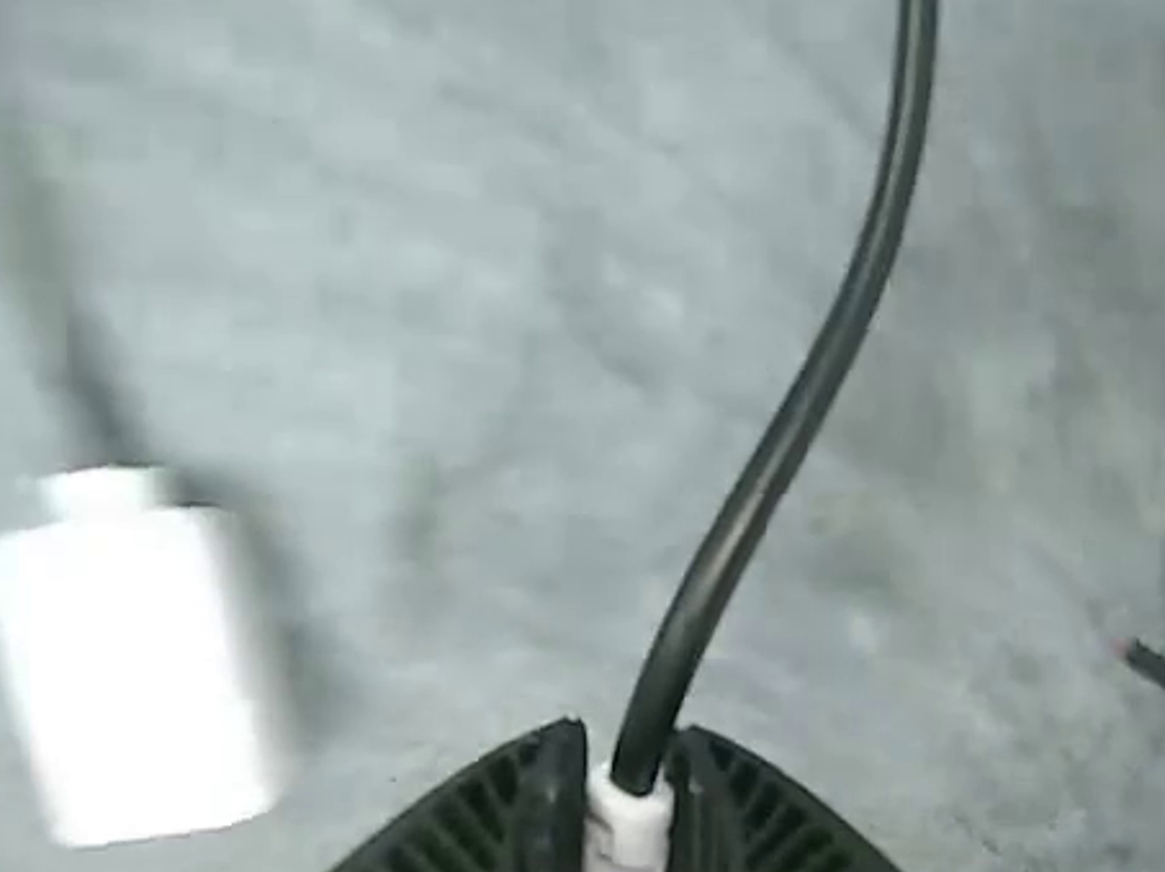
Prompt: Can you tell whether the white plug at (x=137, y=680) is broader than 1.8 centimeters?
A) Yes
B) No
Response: A) Yes

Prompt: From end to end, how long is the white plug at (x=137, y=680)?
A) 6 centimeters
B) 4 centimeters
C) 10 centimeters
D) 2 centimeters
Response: A) 6 centimeters

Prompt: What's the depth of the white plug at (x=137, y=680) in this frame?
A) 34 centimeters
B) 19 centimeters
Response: B) 19 centimeters

